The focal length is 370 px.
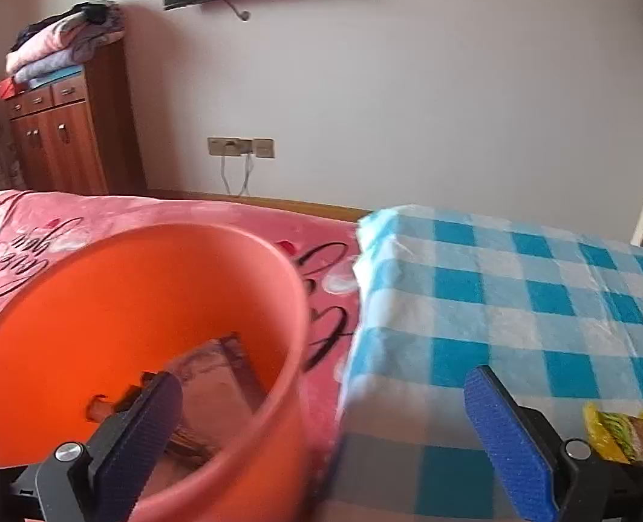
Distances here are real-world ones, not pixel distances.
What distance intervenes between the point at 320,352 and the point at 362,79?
4.065 ft

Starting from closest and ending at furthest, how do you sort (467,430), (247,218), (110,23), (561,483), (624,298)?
1. (561,483)
2. (467,430)
3. (624,298)
4. (247,218)
5. (110,23)

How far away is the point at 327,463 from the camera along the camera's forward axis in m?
0.24

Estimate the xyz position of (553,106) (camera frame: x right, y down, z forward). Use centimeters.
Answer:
(90.5, -61.0, 115.6)

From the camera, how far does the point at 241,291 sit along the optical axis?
0.25 meters

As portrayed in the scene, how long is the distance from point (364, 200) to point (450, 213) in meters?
1.15

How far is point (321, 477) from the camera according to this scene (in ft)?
0.76

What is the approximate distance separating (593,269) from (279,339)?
0.44 m

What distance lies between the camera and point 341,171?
1609mm

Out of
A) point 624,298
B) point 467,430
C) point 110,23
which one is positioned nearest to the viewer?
point 467,430

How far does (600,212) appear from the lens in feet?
4.27

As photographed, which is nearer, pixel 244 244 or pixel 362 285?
pixel 244 244

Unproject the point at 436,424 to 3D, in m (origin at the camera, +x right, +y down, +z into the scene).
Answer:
(0.089, 0.126, 0.257)

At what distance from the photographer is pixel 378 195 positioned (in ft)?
5.32

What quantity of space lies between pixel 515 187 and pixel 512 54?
557 millimetres

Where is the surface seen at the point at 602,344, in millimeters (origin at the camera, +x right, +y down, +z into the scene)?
(299, 86, 304)

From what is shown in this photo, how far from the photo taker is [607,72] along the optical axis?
0.98m

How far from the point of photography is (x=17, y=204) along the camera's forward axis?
898 millimetres

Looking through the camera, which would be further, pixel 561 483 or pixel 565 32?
pixel 565 32

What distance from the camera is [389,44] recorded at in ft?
4.05

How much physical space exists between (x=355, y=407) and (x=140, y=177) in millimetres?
2039

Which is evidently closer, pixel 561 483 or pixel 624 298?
pixel 561 483

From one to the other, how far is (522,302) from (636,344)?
0.512ft
